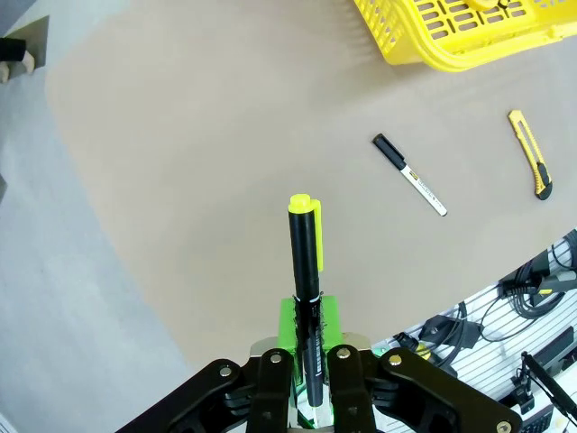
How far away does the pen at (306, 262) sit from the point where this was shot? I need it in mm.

Somewhere near 133 mm.

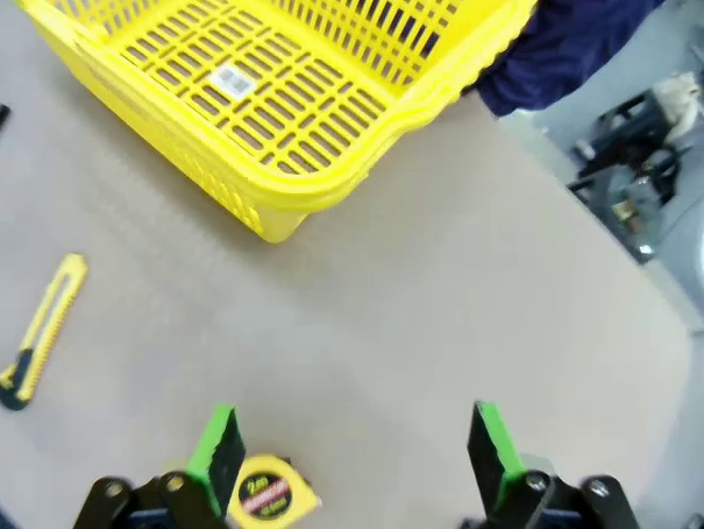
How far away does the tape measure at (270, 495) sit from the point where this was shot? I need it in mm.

Somewhere near 268 mm.

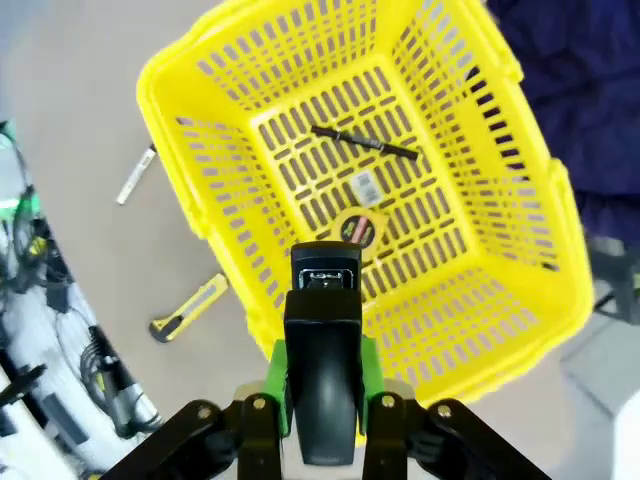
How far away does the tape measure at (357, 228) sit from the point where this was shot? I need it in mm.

Somewhere near 403 mm.

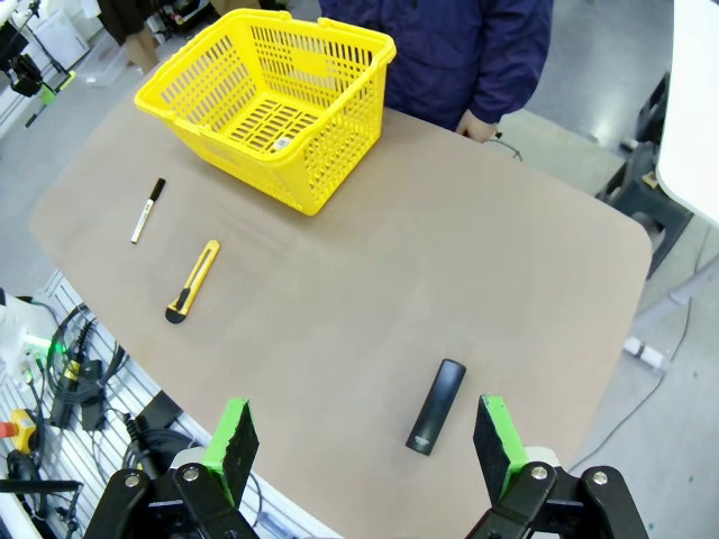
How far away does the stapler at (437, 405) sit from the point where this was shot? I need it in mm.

Somewhere near 441 mm.

